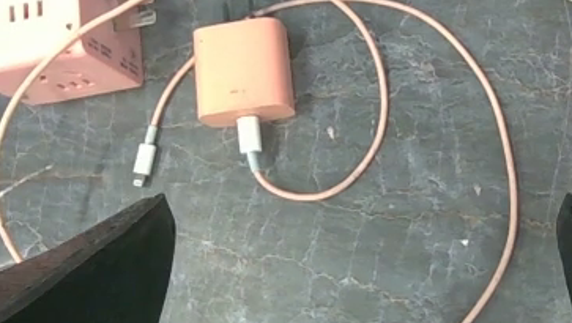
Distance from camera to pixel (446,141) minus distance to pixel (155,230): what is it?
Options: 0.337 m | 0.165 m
0.165 m
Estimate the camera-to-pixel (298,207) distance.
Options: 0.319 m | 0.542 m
0.319 m
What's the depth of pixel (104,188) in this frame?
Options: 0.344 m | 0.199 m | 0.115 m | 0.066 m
0.344 m
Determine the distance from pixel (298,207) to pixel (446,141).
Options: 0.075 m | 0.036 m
0.075 m
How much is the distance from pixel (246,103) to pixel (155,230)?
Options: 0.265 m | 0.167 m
0.167 m
